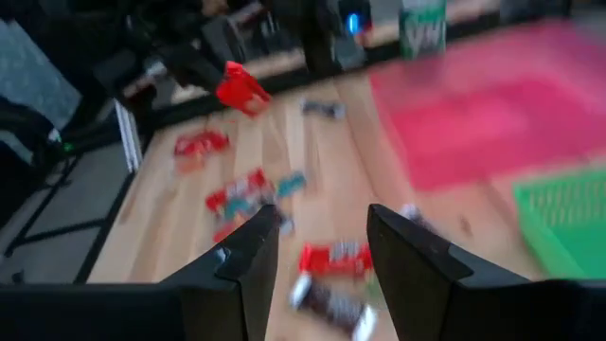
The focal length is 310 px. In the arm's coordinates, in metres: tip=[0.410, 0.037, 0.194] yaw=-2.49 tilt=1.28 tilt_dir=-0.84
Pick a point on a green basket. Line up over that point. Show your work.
Green basket: pixel (561, 202)
Where the gripper would land: below the picture
Gap right in the picture ≈ 0.177 m
Gap up in the picture ≈ 0.114 m
Picture right, in the arm's axes = (cos(yaw), sin(yaw)) = (cos(-2.49), sin(-2.49)) = (-0.795, -0.606)
Picture up, in the arm's axes = (-sin(yaw), cos(yaw)) = (0.606, -0.795)
Move = gap right · picture right + gap up · picture up = 0.177 · (-0.795, -0.606) + 0.114 · (0.606, -0.795) = (-0.072, -0.198) m
New position = tip + move = (0.410, 0.037) + (-0.072, -0.198) = (0.338, -0.161) m
Distance to move = √((-0.072)² + (-0.198)²) = 0.211 m
Lined up already (within 0.02 m)? 0.211 ≥ 0.02, so no
